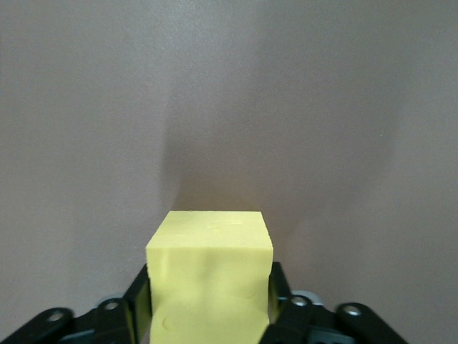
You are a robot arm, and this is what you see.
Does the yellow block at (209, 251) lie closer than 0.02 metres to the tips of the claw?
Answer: no
